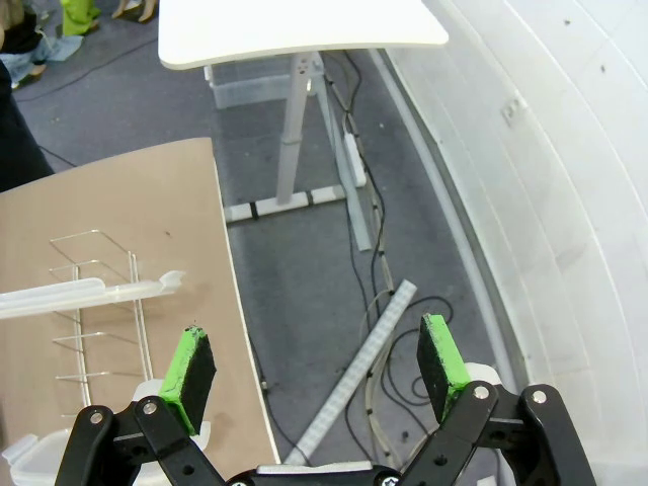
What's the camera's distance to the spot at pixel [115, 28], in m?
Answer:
1.689 metres
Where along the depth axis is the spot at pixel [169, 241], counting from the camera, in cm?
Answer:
43.5 centimetres
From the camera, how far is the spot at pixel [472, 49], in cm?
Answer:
117.3 centimetres
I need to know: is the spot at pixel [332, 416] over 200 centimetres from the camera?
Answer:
no
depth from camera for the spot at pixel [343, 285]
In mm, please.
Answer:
1380 millimetres
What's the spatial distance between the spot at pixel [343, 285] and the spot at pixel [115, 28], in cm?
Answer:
201.3 centimetres
